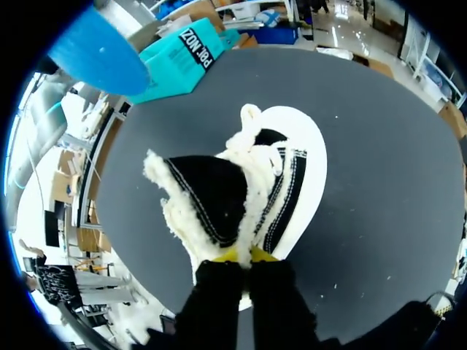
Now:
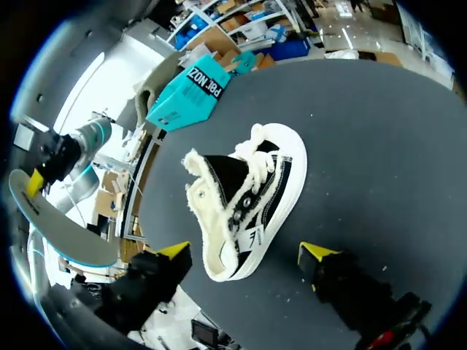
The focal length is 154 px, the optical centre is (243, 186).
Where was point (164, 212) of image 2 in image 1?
[129, 208]
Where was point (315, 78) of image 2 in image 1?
[335, 76]
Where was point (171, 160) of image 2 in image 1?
[139, 139]
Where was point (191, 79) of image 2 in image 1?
[183, 41]
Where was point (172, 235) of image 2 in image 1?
[144, 240]
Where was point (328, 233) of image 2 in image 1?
[351, 248]
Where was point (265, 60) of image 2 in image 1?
[249, 40]
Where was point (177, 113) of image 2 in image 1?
[154, 81]
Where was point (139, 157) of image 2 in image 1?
[98, 134]
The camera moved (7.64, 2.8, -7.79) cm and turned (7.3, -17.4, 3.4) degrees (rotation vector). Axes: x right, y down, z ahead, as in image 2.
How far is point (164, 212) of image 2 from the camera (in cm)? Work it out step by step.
Match in image 1: (129, 208)
Lens distortion: too large to triangulate
Depth ≈ 44.2 cm
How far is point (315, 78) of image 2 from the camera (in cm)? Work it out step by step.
Match in image 1: (335, 76)
Lens distortion: too large to triangulate
Depth ≈ 25.8 cm
